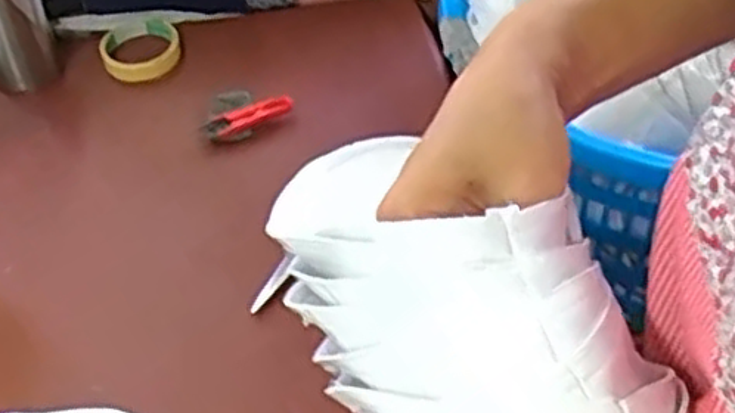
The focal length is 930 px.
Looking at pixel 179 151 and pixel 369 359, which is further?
pixel 179 151

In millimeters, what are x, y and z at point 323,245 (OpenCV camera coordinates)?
(-17, 15, 368)

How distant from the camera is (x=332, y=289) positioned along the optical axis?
0.36 meters

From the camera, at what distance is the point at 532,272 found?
339mm

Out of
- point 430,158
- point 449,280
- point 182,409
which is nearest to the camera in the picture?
point 449,280

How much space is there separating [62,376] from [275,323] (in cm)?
17.4

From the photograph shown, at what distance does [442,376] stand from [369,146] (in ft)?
0.55

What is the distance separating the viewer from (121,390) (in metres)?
0.74

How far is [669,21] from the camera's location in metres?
0.42

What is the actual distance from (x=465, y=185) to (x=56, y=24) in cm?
75.3

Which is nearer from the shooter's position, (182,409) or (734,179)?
(734,179)

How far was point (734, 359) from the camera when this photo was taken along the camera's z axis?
27.7 centimetres

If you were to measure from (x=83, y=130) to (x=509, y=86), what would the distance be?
666mm

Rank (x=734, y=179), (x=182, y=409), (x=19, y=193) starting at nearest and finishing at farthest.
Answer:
(x=734, y=179), (x=182, y=409), (x=19, y=193)

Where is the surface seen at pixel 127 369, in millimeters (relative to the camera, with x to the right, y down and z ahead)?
(-193, 130, 754)

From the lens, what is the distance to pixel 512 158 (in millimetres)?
364

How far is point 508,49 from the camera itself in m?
0.40

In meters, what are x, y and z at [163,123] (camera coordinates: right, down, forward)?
(-0.211, -0.086, 0.951)

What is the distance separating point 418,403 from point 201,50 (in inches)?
29.47

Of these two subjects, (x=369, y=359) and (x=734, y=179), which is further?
(x=369, y=359)

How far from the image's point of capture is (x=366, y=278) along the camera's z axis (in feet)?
1.15

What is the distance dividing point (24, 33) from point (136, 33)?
0.13 metres

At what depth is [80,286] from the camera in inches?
32.24
